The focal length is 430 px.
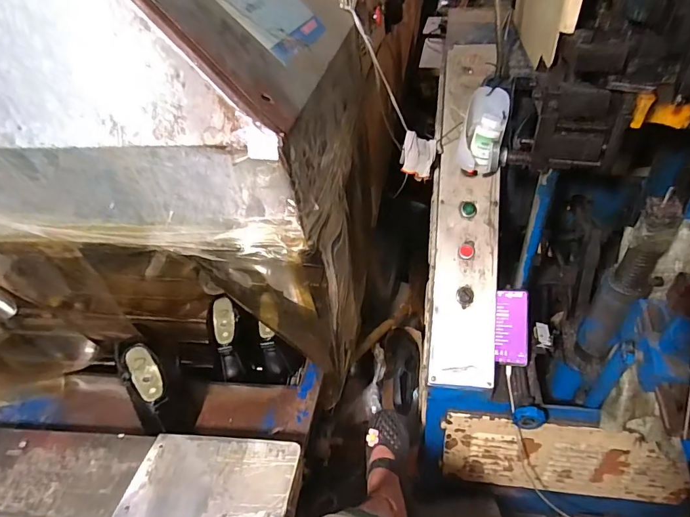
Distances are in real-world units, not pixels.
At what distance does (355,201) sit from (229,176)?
36.1cm

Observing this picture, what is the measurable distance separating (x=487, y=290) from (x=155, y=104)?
64.3 cm

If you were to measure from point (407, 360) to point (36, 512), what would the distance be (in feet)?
2.522

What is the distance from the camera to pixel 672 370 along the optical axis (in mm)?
498

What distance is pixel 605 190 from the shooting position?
3.124ft

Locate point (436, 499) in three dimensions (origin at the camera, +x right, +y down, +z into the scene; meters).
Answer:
(0.252, 0.651, 1.126)

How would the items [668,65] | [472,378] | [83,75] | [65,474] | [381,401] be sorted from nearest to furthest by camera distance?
1. [83,75]
2. [668,65]
3. [65,474]
4. [472,378]
5. [381,401]

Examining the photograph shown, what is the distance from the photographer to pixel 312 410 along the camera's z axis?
74.7 cm

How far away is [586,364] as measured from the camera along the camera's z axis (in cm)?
81.9

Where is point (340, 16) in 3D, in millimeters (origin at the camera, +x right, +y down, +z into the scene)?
(-4, -419, 741)

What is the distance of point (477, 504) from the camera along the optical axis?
3.517ft

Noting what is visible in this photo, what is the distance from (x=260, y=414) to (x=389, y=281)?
0.803 metres

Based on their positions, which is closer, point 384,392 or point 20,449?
point 20,449

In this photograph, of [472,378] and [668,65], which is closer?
[668,65]

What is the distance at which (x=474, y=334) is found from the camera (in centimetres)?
82.0

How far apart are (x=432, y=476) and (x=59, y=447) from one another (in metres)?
0.877

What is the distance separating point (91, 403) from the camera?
0.810 metres

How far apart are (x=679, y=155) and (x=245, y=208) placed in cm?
82.0

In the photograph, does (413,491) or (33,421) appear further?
(413,491)

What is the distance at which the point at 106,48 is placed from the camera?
44.5 cm

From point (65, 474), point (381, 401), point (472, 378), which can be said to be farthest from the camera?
point (381, 401)

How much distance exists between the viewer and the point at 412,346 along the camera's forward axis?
1.143m

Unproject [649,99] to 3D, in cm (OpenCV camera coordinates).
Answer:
(42.3, -22.1, 54.7)
